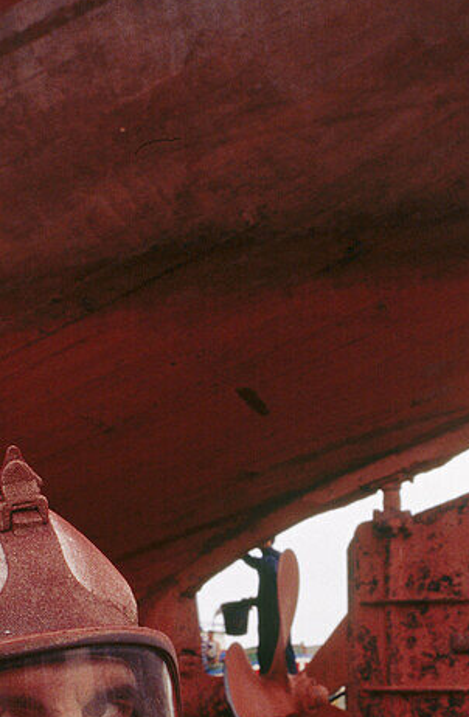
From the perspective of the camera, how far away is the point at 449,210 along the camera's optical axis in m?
3.27

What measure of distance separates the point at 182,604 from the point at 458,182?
2.46 metres

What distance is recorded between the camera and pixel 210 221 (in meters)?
3.19

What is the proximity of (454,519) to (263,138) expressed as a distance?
1.85 meters

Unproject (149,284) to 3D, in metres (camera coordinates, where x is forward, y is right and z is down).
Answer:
(3.31, -0.27, -0.23)

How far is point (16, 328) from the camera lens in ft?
11.1

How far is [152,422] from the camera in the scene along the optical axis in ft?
12.4

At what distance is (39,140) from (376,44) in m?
0.99

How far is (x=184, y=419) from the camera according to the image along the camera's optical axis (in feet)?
12.6

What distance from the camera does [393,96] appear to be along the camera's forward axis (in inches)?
116

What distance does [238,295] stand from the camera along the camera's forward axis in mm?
3375

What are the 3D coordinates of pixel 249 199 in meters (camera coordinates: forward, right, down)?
(3.15, 0.05, -0.47)

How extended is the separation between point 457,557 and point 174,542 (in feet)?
4.12

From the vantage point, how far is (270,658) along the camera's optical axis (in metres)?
4.75

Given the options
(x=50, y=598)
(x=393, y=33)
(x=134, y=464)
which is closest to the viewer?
(x=50, y=598)

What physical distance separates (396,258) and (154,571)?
6.46 ft

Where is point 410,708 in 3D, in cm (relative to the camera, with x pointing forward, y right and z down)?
(392, 72, 142)

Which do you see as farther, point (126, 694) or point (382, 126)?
point (382, 126)

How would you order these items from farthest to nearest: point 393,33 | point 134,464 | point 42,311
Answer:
point 134,464 > point 42,311 > point 393,33

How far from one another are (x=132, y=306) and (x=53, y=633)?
2.26 meters

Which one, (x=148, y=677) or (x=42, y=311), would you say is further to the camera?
(x=42, y=311)

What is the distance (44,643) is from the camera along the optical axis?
114cm

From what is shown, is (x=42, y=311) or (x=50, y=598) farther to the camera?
(x=42, y=311)
